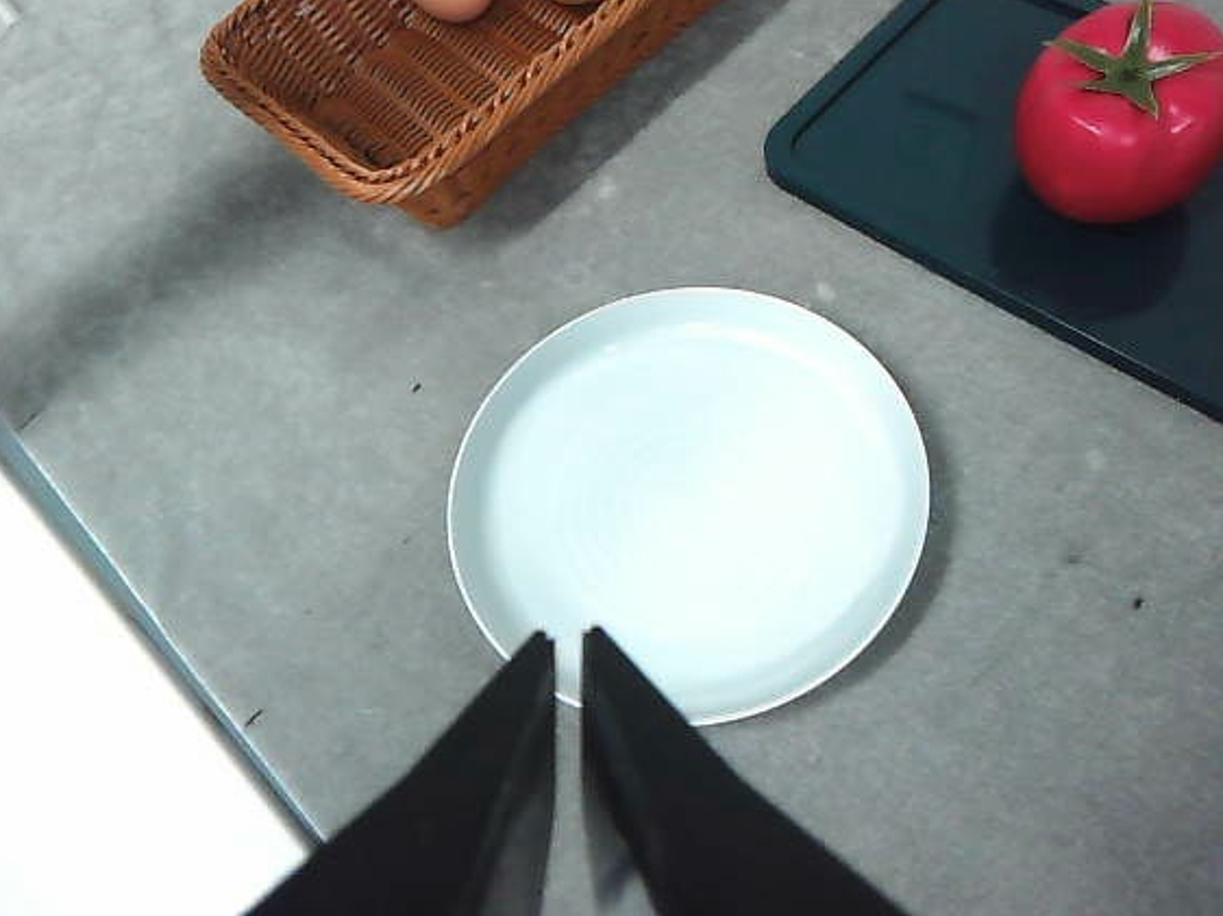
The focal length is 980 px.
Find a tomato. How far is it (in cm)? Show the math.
Pixel: (1128, 107)
Edges: (1126, 3), (1126, 220)
Span in pixels = 220 − 3 = 217 px
Actual span ≈ 8.1 cm
Distance from the camera = focal length × actual span ÷ span in pixels = 980 × 8.1 ÷ 217 = 36.6 cm
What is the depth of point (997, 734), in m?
0.324
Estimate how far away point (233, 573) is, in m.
0.429
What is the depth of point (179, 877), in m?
0.369
